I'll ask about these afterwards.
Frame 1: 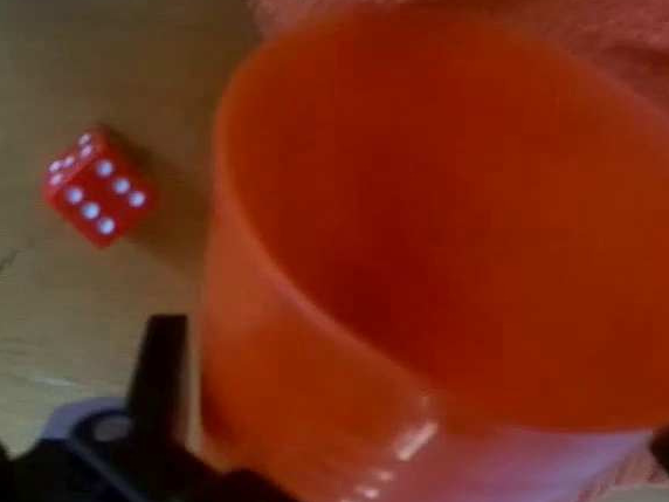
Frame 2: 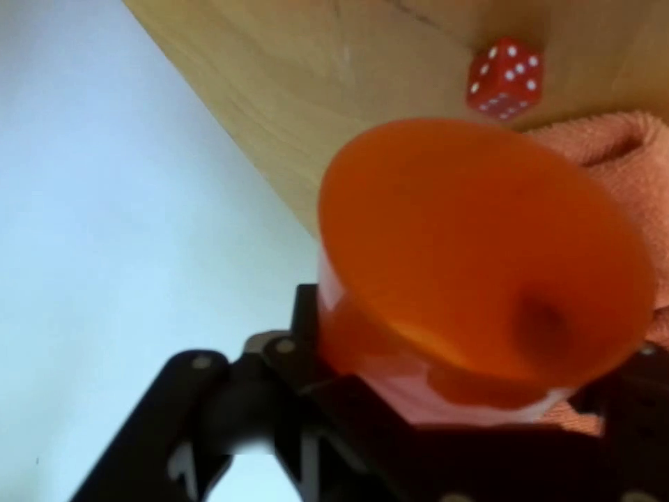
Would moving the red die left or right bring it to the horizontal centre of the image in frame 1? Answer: right
